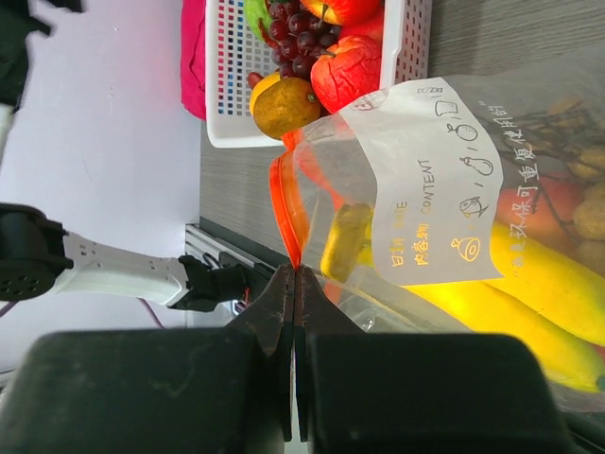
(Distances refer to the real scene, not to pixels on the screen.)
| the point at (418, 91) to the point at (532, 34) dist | 20.4cm |
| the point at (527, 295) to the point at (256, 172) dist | 53.2cm |
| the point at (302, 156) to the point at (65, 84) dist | 77.9cm |
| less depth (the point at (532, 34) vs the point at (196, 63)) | the point at (532, 34) |
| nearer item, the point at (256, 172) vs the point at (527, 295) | the point at (527, 295) |
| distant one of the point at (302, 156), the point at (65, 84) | the point at (65, 84) |
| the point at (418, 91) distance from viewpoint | 17.2cm |
